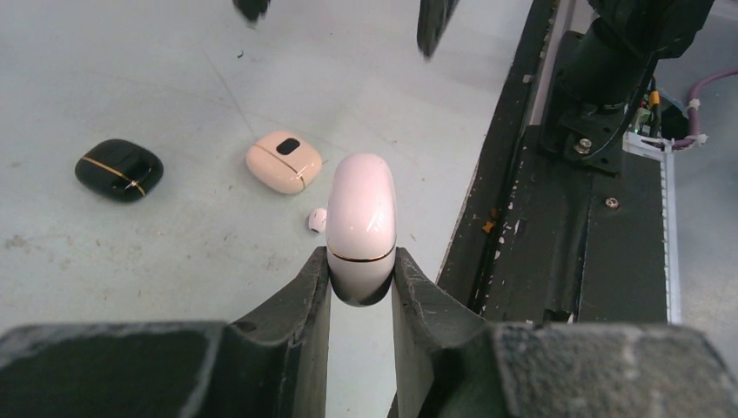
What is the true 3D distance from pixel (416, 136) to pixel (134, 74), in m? 0.267m.
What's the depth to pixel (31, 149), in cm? 28.9cm.
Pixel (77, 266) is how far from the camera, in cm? 24.1cm.
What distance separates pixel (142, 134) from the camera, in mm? 305mm.
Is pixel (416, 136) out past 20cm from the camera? Yes.
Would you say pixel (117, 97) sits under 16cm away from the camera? No.
